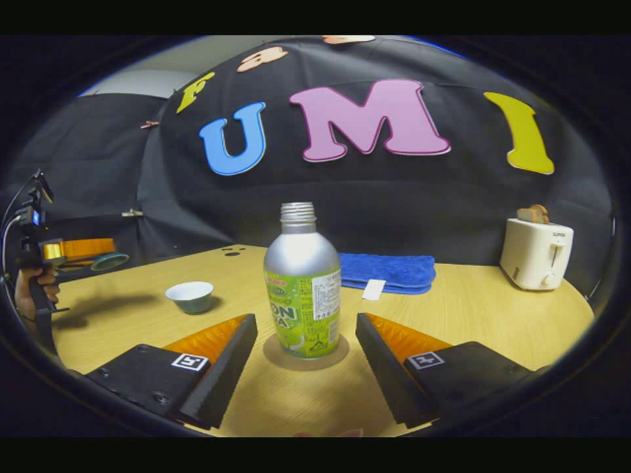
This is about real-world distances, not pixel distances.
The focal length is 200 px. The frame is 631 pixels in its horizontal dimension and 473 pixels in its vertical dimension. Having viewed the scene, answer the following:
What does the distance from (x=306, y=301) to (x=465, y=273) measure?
1.443 ft

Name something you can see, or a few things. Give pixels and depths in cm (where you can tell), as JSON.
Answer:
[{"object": "cup", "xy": [190, 296]}, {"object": "lid", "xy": [109, 262]}, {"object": "bottle", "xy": [302, 282], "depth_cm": 14.5}, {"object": "white toaster", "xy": [536, 253]}, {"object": "table", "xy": [474, 315]}, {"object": "coaster", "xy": [308, 364], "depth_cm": 16.5}]

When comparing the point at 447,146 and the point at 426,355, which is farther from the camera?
the point at 447,146

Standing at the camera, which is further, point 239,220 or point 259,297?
point 239,220

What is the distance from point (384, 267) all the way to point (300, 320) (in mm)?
301

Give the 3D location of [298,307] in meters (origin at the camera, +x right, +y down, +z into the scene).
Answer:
(-0.013, 0.064, 0.149)

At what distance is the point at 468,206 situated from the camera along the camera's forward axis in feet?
1.171

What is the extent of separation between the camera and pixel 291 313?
0.151 meters

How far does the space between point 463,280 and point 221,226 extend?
2.684ft

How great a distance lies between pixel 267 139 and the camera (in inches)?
19.38

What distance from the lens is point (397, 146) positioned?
37.8 centimetres

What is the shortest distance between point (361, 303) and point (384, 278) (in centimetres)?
8.6

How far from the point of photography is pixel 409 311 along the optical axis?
258 mm

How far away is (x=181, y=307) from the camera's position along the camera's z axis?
0.235 metres

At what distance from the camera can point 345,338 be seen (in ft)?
0.686

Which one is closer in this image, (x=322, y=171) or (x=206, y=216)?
(x=322, y=171)

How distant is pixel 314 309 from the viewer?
5.92 inches

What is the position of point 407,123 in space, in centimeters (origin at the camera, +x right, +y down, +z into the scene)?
(21.6, -30.5, 33.9)
